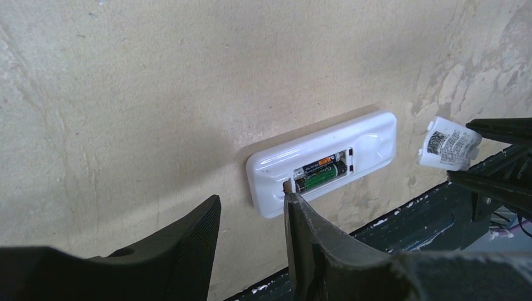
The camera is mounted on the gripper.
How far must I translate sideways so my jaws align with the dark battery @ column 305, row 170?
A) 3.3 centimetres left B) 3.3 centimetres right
B)
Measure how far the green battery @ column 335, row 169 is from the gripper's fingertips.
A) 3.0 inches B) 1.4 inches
A)
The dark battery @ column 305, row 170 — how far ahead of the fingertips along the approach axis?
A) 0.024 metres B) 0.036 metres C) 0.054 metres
B)
